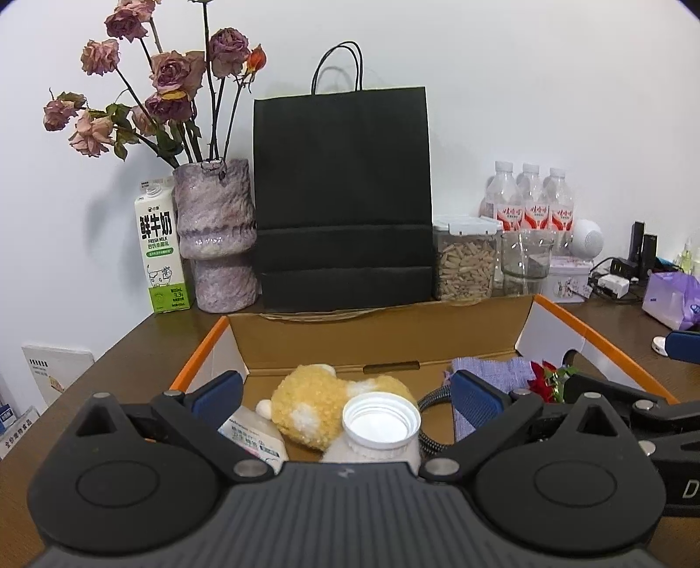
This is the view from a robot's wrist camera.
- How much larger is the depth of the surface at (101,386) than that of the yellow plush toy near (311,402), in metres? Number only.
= 0.097
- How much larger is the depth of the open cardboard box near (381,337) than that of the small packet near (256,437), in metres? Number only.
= 0.145
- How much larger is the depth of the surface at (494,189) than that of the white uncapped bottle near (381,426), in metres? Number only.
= 0.350
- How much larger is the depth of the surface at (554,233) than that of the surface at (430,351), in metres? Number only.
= 0.181
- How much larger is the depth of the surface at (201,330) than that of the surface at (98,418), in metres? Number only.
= 0.375
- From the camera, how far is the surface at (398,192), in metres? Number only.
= 0.440
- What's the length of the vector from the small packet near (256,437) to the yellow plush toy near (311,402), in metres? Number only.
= 0.044
